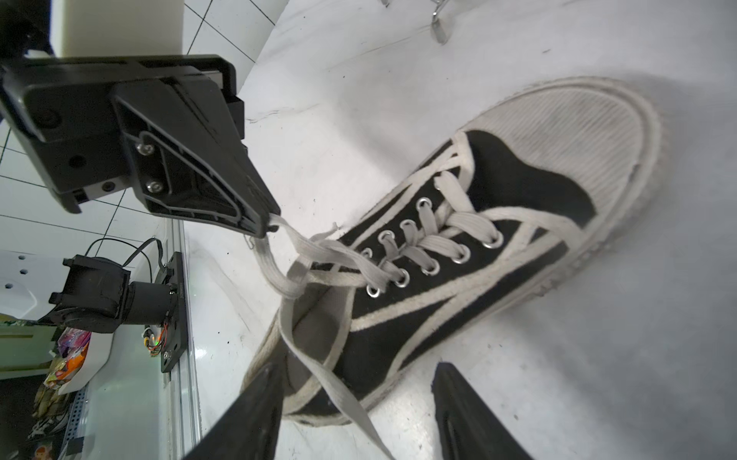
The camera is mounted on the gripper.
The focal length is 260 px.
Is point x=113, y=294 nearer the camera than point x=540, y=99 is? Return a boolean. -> false
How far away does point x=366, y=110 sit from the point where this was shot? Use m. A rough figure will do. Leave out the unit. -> 0.26
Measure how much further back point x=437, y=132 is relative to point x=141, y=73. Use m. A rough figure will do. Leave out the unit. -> 0.09
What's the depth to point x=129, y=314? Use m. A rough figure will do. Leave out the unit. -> 0.39
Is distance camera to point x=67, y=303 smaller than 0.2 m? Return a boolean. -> false
